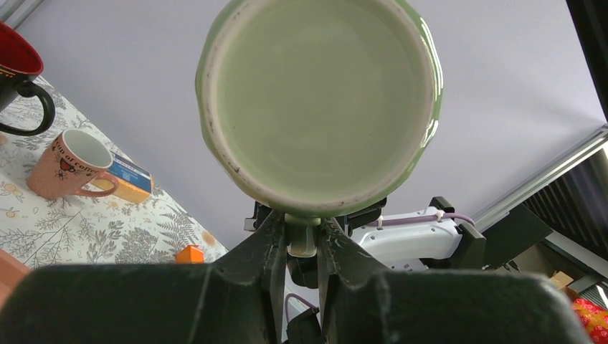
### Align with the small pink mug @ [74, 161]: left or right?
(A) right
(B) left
(B) left

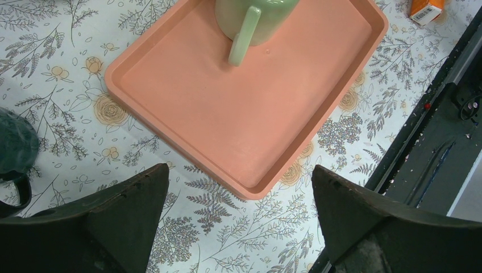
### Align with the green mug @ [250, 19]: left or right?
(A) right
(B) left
(A) right

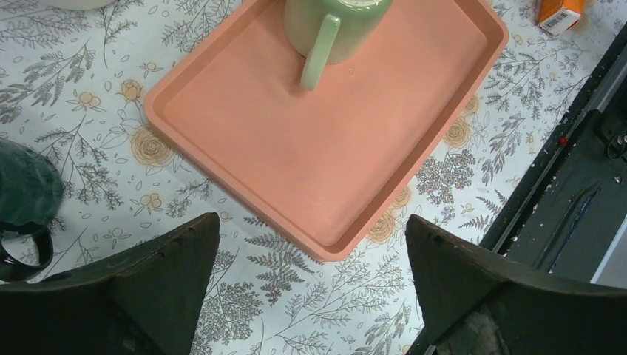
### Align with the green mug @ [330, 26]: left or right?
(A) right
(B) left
(A) right

